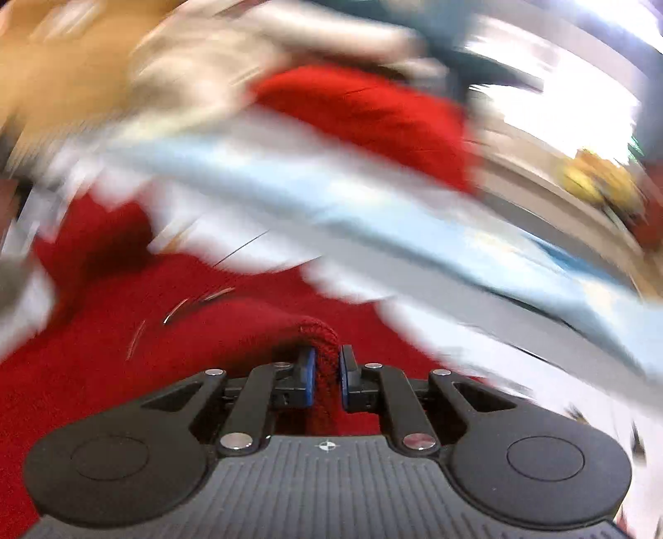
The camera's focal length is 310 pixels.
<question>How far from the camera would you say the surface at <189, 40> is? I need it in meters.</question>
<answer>0.684</answer>
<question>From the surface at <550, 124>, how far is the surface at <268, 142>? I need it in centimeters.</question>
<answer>176.6</answer>
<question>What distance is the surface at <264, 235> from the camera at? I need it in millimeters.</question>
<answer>452</answer>
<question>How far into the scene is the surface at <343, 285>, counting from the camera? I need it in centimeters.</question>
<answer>39.6</answer>
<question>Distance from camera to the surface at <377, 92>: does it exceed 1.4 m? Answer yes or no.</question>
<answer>No.</answer>
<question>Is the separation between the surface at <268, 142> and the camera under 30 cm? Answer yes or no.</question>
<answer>No.</answer>
